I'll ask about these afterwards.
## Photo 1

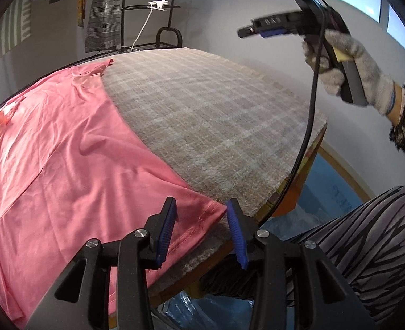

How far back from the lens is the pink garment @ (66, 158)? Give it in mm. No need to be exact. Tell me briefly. Around 135 mm.
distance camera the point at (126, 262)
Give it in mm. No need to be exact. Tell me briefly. Roughly 58 mm.
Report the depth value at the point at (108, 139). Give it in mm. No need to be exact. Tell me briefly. 155 mm.
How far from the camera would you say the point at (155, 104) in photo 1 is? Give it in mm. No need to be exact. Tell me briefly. 216 mm or so.
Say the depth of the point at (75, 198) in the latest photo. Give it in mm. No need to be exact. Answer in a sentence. Its depth is about 114 mm.
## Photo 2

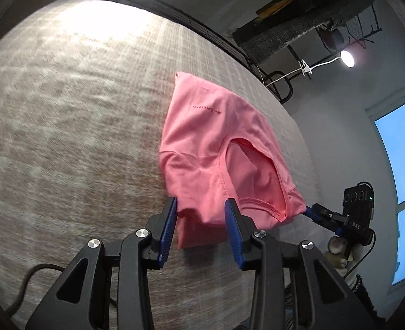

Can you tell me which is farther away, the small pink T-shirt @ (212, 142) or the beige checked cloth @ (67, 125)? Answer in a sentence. The small pink T-shirt lies farther out.
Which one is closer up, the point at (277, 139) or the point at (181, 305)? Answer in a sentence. The point at (181, 305) is the nearer one.
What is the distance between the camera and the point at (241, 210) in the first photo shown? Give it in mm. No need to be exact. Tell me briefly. About 102 mm from the camera.
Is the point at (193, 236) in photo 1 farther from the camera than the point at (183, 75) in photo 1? no
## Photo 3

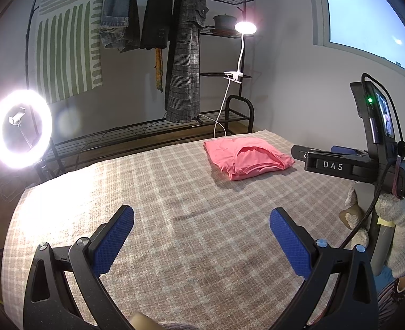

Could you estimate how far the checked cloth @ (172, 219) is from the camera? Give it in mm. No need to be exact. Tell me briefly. Approximately 320 mm.
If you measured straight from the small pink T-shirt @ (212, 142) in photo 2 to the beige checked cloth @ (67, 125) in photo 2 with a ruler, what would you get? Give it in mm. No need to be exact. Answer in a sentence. It's about 168 mm.
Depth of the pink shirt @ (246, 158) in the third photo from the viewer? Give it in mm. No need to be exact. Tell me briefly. Maybe 477 mm.
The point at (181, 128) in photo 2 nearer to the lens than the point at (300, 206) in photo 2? yes
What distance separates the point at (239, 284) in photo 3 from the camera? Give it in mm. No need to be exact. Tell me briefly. About 207 mm.
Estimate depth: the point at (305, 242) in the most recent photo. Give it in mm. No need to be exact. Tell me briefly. Estimated at 64 mm.
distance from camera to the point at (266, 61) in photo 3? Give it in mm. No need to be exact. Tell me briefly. 1136 mm.
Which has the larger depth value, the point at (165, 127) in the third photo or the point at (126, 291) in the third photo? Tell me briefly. The point at (165, 127) in the third photo, by depth.
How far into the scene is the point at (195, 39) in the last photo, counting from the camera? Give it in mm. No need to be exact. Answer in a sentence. Its depth is about 614 mm.
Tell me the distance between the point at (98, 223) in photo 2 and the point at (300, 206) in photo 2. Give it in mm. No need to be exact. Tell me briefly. Roughly 321 mm in a straight line.
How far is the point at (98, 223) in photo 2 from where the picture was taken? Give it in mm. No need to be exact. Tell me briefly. Depth: 115 mm.
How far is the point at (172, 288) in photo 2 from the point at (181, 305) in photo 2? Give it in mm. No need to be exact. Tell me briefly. Best guess: 26 mm.
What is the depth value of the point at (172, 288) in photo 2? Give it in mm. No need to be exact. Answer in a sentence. It's about 133 mm away.
